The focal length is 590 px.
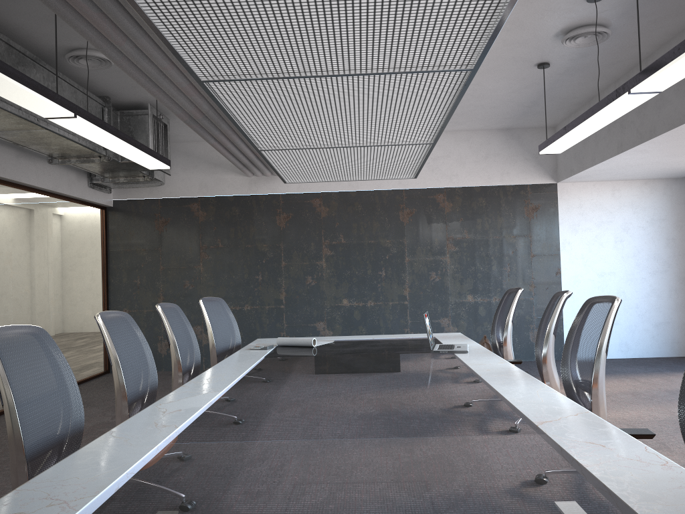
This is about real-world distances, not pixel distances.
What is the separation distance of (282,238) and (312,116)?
16.7 feet

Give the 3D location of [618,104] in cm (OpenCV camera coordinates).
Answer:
(192, -107, 414)

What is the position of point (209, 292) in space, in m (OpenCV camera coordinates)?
(-1.95, 0.52, 8.68)

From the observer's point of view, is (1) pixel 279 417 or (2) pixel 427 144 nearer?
(1) pixel 279 417

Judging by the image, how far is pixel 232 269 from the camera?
8.68m

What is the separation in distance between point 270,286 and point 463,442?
6805mm

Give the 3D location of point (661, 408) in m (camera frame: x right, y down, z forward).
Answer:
(2.93, 1.39, 5.45)

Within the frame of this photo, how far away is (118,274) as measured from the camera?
28.6 ft

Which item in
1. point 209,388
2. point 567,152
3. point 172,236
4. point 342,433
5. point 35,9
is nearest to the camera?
point 342,433

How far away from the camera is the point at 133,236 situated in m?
8.74

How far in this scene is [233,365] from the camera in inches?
154

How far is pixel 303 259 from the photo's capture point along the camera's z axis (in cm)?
865

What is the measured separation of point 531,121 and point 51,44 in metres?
5.98

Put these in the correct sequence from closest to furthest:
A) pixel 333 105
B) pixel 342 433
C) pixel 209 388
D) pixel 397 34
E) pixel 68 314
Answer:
pixel 342 433 < pixel 397 34 < pixel 209 388 < pixel 333 105 < pixel 68 314

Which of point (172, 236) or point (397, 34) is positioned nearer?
point (397, 34)

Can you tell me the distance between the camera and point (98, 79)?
5909mm

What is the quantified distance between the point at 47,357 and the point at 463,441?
174 cm

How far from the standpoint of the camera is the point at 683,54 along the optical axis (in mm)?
3239

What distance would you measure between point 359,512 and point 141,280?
310 inches

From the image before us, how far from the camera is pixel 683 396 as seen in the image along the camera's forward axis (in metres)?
2.37

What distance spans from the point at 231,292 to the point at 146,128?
2.84 meters

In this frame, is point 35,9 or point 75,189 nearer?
point 35,9

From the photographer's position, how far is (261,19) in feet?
7.43
